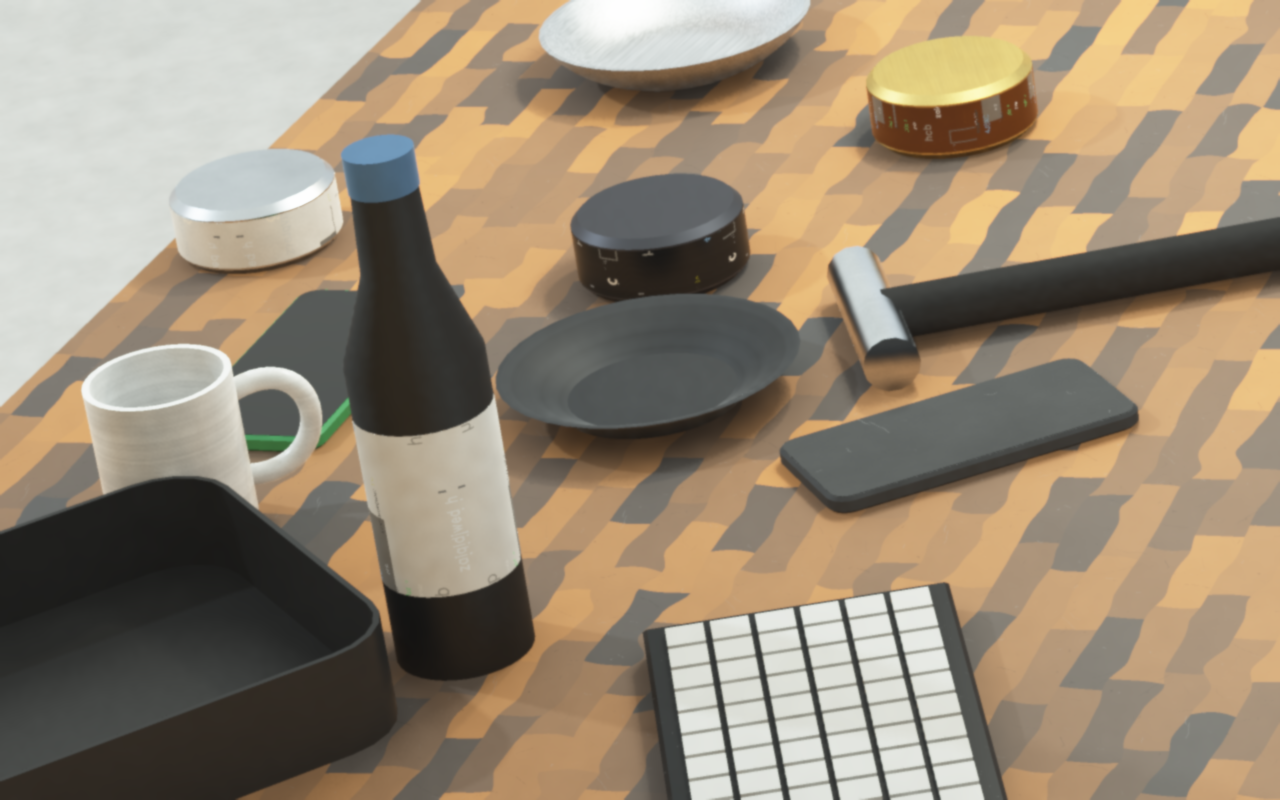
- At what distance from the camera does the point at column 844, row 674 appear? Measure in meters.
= 2.12
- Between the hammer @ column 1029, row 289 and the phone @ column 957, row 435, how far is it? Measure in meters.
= 0.13
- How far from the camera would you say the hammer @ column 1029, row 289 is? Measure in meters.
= 2.43
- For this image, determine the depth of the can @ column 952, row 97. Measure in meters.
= 2.61
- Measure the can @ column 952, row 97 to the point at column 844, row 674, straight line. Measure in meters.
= 0.57
